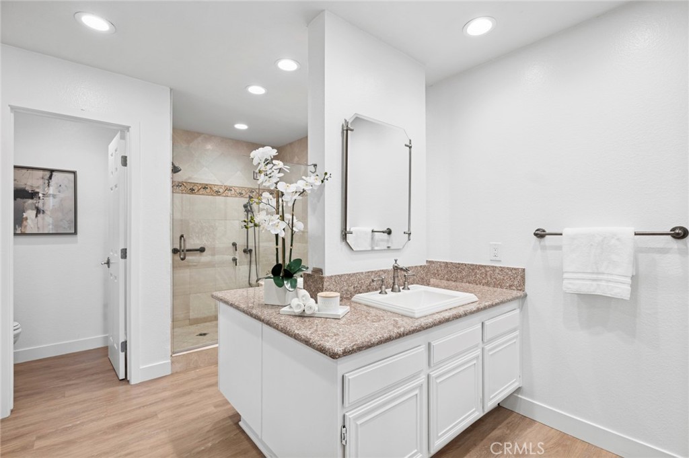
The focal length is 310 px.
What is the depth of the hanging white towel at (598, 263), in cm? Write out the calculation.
Edge pixels: (598, 227), (599, 295)
Real size ~ 38.0 cm
Size in the image = sqrt((599 - 598)**2 + (295 - 227)**2) = 68 px
Distance = focal length * real size / size in the image = 310 * 38.0 / 68 = 173.2 cm
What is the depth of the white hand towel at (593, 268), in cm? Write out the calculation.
Edge pixels: (598, 227), (598, 295)
Real size ~ 37.9 cm
Size in the image = 295 - 227 = 68 px
Distance = focal length * real size / size in the image = 310 * 37.9 / 68 = 172.8 cm
